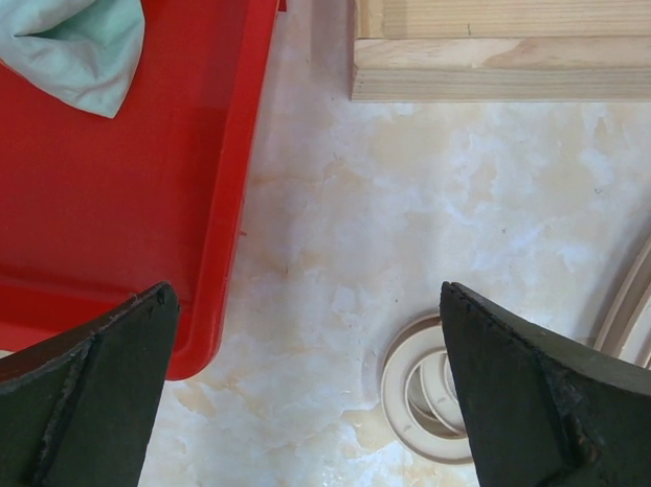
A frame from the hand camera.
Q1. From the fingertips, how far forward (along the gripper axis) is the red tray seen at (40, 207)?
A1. Measured along the approach axis, the fingertips are short of the red tray seen at (40, 207) by 12.2 cm.

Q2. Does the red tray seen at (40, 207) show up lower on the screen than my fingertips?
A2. Nope.

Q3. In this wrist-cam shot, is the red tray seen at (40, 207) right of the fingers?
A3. Nope.

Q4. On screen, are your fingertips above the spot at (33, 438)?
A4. Yep.

